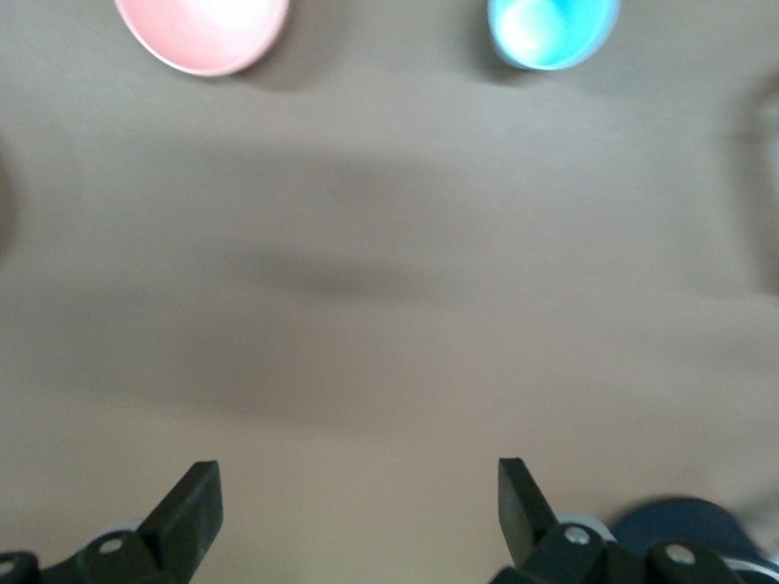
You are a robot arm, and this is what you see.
To line the hand up with the pink plate at (203, 37), how far left or right, and how far up or down?
Answer:
Left: 14.7cm, up: 24.9cm.
Figure out if the end effector must move up or down in its own image frame to point at the light blue plate at (550, 35).
Answer:
Up.
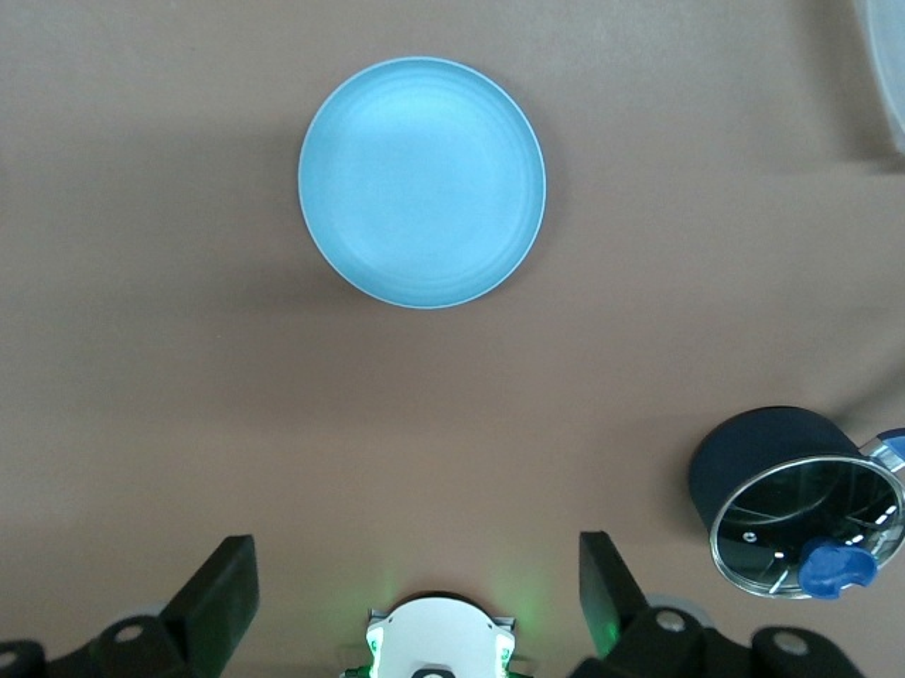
Figure out if the end effector must move up or down in its own image frame to point at the light blue plate at (422, 182).
Answer:
Up.
